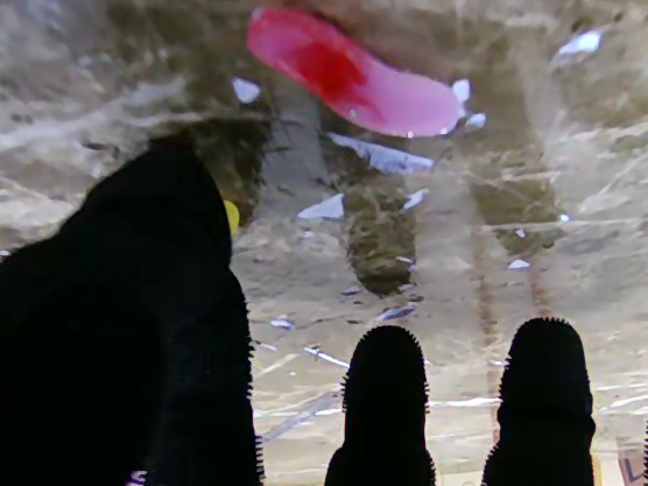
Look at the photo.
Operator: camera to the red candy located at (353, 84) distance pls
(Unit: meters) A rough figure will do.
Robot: Around 0.09m.
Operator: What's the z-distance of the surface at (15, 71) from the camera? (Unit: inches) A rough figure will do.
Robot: Around 4in.
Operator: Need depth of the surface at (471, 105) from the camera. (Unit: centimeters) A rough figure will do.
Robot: Around 10cm.
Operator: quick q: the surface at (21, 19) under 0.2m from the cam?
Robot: Yes.
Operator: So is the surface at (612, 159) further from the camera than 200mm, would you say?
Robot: No.
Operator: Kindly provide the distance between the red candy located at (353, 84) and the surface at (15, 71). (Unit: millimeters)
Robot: Around 47mm.
